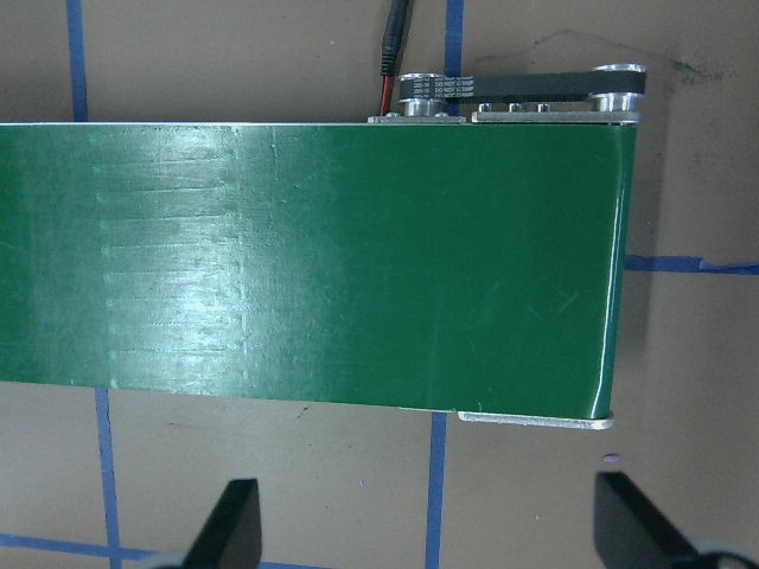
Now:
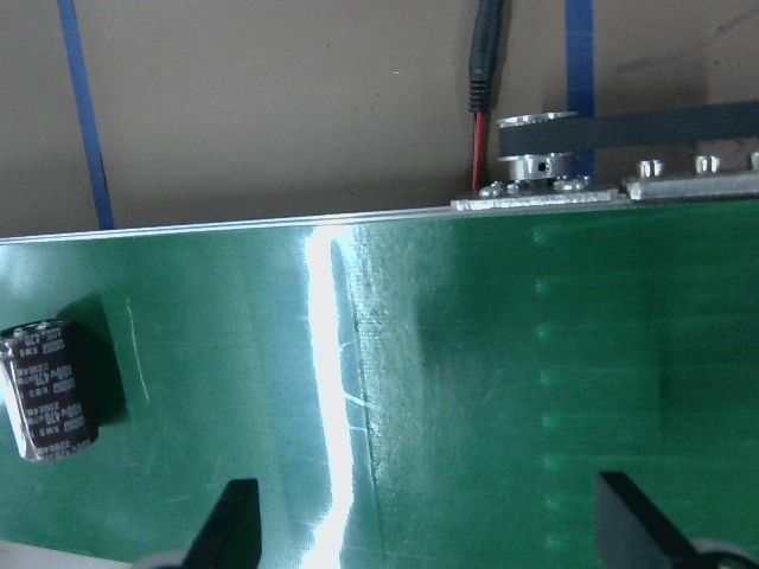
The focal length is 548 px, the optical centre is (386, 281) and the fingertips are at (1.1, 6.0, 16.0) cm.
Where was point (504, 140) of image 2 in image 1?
[402, 90]
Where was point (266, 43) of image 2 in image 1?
[236, 10]
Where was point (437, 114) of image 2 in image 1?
[357, 74]
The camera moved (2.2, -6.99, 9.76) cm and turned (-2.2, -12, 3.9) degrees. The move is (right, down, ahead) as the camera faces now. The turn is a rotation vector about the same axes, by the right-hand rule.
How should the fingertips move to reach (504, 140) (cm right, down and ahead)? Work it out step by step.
Same point in image 1: (402, 90)
Lens distortion: small
With the camera's turn undone = (402, 90) rotated by (2.2, 12, -3.9) degrees = (506, 56)
Parallax in y = 56 - 140 = -84 px
Pixels from centre = 56 - 281 = -225 px
Depth = (focal length * move down - pixels from centre * move ahead) / parallax = (548 * (-6.99) - (-225) * 9.76) / (-84) = (-3830.52 - (-2196)) / (-84) = -1634.52 / (-84) = 19.5 cm
Right of the camera = (x - centre x) * depth / focal length = (504 - 386) * 19.5 / 548 = 4.2 cm
Down from the camera = (y - centre y) * depth / focal length = (140 - 281) * 19.5 / 548 = -5.0 cm
From the fingertips = (right, down, depth) - fingertips = (4.2, -5.0, 19.5) - (1.1, 6.0, 16.0) = (3.1, -11.0, 3.5) cm
Between the fingers? no
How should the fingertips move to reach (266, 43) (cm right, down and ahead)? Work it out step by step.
Same point in image 1: (236, 10)
Lens distortion: small
With the camera's turn undone = (236, 10) rotated by (2.2, 12, -3.9) degrees = (334, 1)
Parallax in x = 334 - 266 = 68 px
Pixels from centre = 334 - 386 = -52 px
Depth = (focal length * move right - pixels from centre * move ahead) / parallax = (548 * 2.2 - (-52) * 9.76) / 68 = (1205.6 - (-507.52)) / 68 = 1713.12 / 68 = 25.2 cm
Right of the camera = (x - centre x) * depth / focal length = (266 - 386) * 25.2 / 548 = -5.5 cm
Down from the camera = (y - centre y) * depth / focal length = (43 - 281) * 25.2 / 548 = -10.9 cm
From the fingertips = (right, down, depth) - fingertips = (-5.5, -10.9, 25.2) - (1.1, 6.0, 16.0) = (-6.6, -16.9, 9.2) cm
Between the fingers? no
